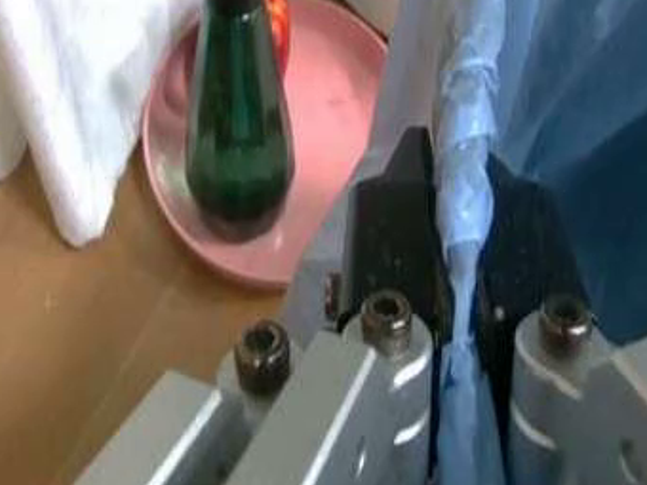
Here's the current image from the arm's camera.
(1) what is distance of the pink saucer at (326,132) to the camera
Report lengths in cm.
Solution: around 51.7cm
(2) The green spray bottle at (238,97) is how far from the pink saucer at (326,132)? Report lengths in cm.
Solution: around 13.8cm
(3) Say the depth of pixel (307,175). Report lengths in cm.
Solution: around 50.2cm
(4) Let me check the distance from pixel (337,158) to pixel (225,145). Report lengths in cm.
Solution: around 12.3cm
(5) Of the green spray bottle at (238,97) and pixel (345,373), which has the smaller depth?
Solution: pixel (345,373)
(6) depth of pixel (337,158)
Report lengths in cm.
Solution: around 50.9cm
